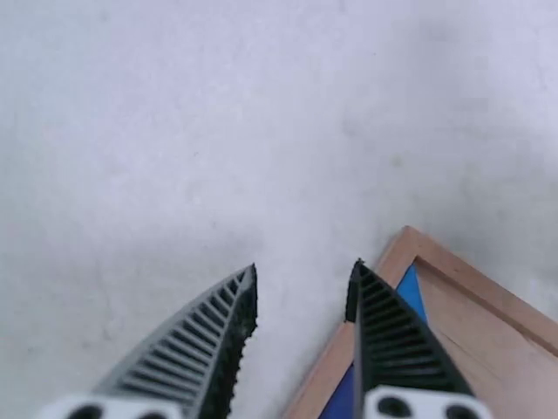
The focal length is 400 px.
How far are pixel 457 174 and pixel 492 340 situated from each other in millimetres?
69

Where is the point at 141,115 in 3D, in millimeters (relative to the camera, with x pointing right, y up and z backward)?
(-53, 37, -165)

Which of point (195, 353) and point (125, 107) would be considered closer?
point (195, 353)

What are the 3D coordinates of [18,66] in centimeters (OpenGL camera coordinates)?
(-10.4, 5.7, -16.4)

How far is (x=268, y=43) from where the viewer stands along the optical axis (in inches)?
6.89

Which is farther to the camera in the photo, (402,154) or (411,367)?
(402,154)

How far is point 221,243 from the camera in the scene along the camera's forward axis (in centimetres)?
15.8

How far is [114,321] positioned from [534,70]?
0.689 ft

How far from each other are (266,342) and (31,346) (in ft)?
0.28

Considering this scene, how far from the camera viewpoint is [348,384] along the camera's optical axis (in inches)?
5.76

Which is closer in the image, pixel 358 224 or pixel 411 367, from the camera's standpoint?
pixel 411 367

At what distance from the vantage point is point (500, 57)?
0.18 meters

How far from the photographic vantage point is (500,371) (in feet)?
0.51

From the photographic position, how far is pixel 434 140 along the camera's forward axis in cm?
17.3

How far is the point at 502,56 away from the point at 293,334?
6.10 inches

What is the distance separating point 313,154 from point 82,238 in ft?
0.32

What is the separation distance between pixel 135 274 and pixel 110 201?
0.101ft

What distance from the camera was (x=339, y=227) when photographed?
16.3 cm

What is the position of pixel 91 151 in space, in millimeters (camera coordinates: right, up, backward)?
(-72, 21, -161)

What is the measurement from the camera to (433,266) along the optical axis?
15.9 centimetres

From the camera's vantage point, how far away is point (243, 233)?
16.0 cm
